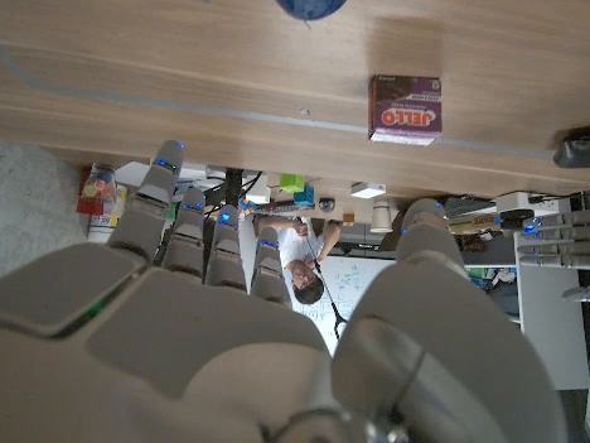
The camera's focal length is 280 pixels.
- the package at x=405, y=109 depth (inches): 14
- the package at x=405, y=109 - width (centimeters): 9
